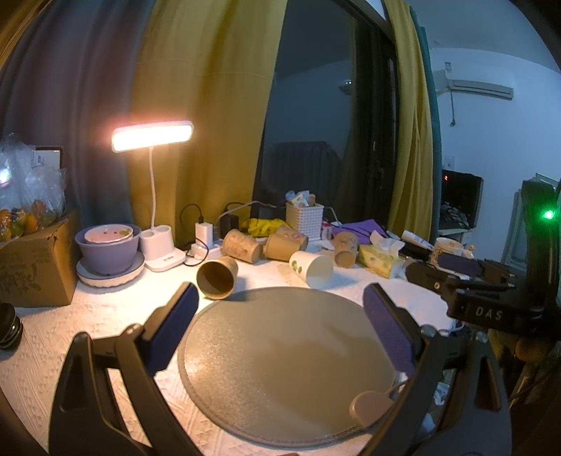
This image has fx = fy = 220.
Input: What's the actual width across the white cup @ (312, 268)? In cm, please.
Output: Just about 6.5 cm.
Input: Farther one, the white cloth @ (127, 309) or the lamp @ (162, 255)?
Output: That would be the lamp.
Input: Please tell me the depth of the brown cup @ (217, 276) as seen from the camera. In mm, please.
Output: Estimated at 394 mm.
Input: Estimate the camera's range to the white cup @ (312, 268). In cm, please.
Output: It's about 43.0 cm away.
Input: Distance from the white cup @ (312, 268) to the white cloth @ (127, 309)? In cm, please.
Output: About 36.9 cm.
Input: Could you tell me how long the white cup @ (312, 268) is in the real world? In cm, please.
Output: I'd say 9.5 cm.
